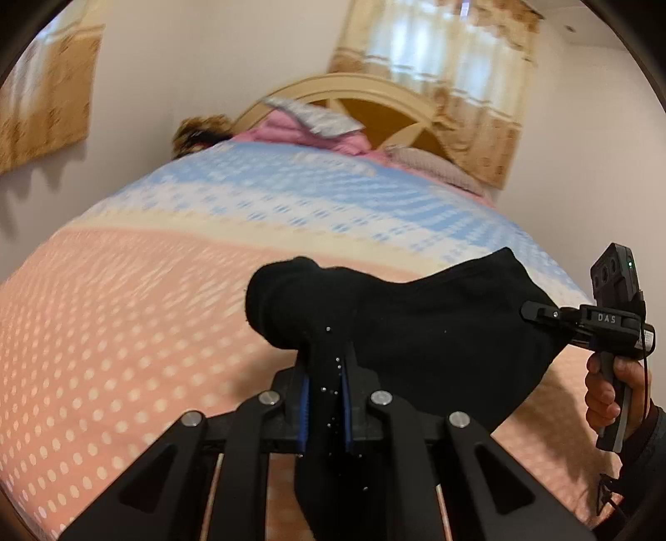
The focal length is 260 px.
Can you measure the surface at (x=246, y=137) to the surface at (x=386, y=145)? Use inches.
~36.3 inches
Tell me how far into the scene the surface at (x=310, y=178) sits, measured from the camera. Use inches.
~26.1 inches
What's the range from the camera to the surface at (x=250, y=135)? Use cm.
~115.9 centimetres
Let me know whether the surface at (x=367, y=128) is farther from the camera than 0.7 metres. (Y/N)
Y
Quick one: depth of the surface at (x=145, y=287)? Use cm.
~23.7 centimetres
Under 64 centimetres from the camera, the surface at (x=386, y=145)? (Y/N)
N
